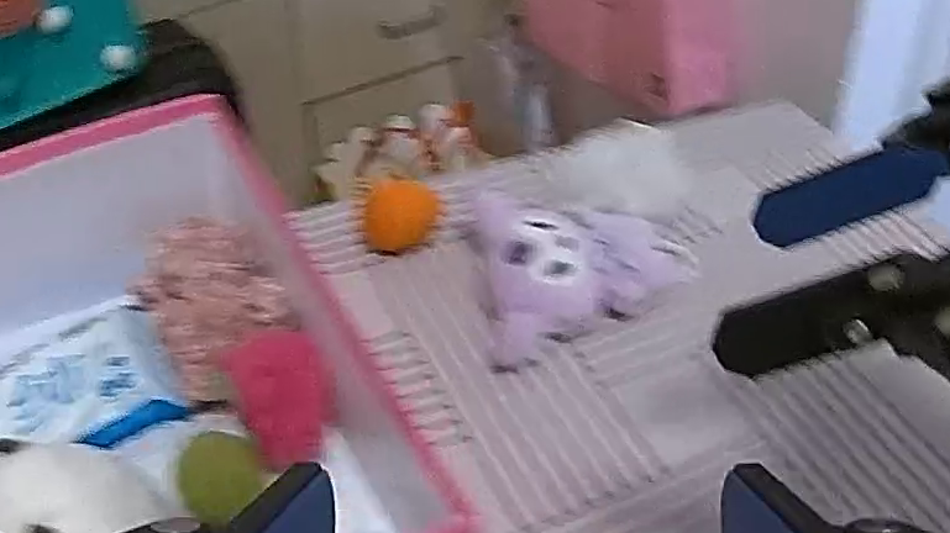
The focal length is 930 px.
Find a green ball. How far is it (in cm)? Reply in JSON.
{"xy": [215, 468], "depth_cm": 36.1}
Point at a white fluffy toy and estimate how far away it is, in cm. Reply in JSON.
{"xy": [630, 170], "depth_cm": 51.7}
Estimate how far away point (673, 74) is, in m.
0.954
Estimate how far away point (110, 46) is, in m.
0.880
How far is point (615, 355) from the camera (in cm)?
47.0
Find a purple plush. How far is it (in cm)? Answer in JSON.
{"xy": [570, 270], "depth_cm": 46.4}
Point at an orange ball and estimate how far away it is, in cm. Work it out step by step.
Location: (399, 214)
Edges: (360, 215), (442, 215)
Size in pixels = 442 − 360 = 82 px
Actual size ≈ 4.6 cm
Distance from the camera = focal length × actual size ÷ size in pixels = 930 × 4.6 ÷ 82 = 52.2 cm
